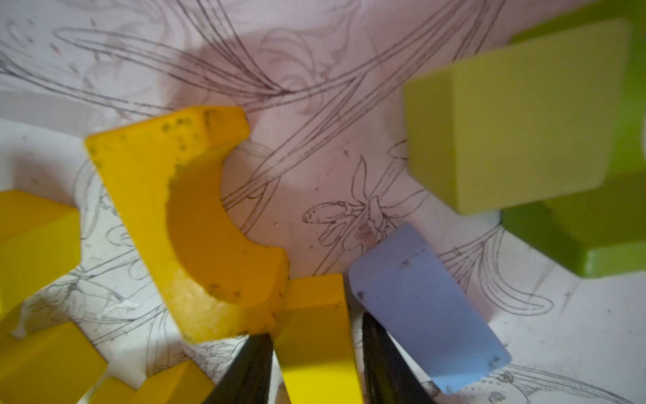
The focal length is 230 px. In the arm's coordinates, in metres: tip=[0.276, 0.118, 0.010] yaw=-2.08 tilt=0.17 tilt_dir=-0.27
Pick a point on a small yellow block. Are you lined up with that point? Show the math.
Small yellow block: pixel (315, 301)
Spot straight below the gripper: (318, 327)
Offset right in the image ~ -0.002 m
Offset up in the image ~ 0.020 m
Image right, in the arm's axes = (cos(yaw), sin(yaw)) = (cos(-2.08), sin(-2.08)) = (-0.487, -0.873)
Image up, in the arm's axes = (-sin(yaw), cos(yaw)) = (0.873, -0.487)
Move = offset right * image right + offset up * image up = -0.002 * (-0.487, -0.873) + 0.020 * (0.873, -0.487) = (0.018, -0.008) m
Goal = tip + move = (0.276, 0.118) + (0.018, -0.008) = (0.294, 0.110) m
Length of the move = sqrt(0.018**2 + (-0.008)**2) = 0.01970 m
Lined up (within 0.02 m)? 0.01970 < 0.02, so yes
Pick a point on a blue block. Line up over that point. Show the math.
Blue block: pixel (426, 307)
Spot straight below the gripper: (318, 327)
Offset right in the image ~ 0.036 m
Offset up in the image ~ 0.021 m
Image right, in the arm's axes = (cos(yaw), sin(yaw)) = (cos(-2.08), sin(-2.08)) = (-0.487, -0.873)
Image up, in the arm's axes = (-sin(yaw), cos(yaw)) = (0.873, -0.487)
Move = offset right * image right + offset up * image up = 0.036 * (-0.487, -0.873) + 0.021 * (0.873, -0.487) = (0.001, -0.042) m
Goal = tip + move = (0.276, 0.118) + (0.001, -0.042) = (0.277, 0.076) m
Length of the move = sqrt(0.001**2 + (-0.042)**2) = 0.042 m
Lined up already (within 0.02 m)? 0.042 >= 0.02, so no
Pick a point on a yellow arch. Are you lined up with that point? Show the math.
Yellow arch: pixel (196, 224)
Spot straight below the gripper: (318, 327)
Offset right in the image ~ -0.036 m
Offset up in the image ~ 0.050 m
Image right, in the arm's axes = (cos(yaw), sin(yaw)) = (cos(-2.08), sin(-2.08)) = (-0.487, -0.873)
Image up, in the arm's axes = (-sin(yaw), cos(yaw)) = (0.873, -0.487)
Move = offset right * image right + offset up * image up = -0.036 * (-0.487, -0.873) + 0.050 * (0.873, -0.487) = (0.061, 0.007) m
Goal = tip + move = (0.276, 0.118) + (0.061, 0.007) = (0.337, 0.125) m
Length of the move = sqrt(0.061**2 + 0.007**2) = 0.061 m
Lined up (within 0.02 m)? 0.061 >= 0.02, so no
